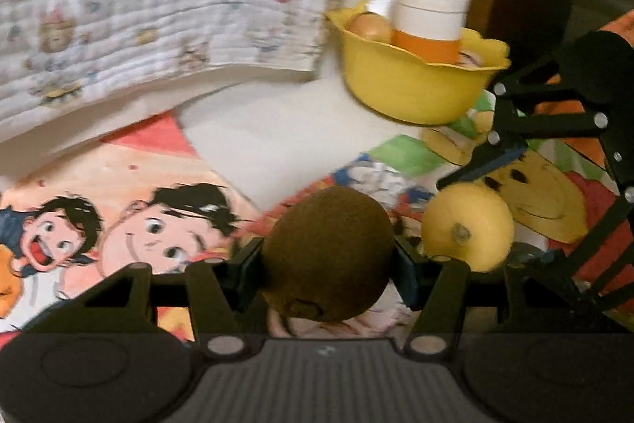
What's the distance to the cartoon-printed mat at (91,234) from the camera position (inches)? ~8.7 inches
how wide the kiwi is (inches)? ~2.1 inches
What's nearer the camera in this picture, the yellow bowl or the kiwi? The kiwi
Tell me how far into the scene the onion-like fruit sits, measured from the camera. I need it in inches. ~14.0 inches
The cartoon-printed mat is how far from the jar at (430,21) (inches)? ~14.6 inches
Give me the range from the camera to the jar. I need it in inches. ~12.9 inches
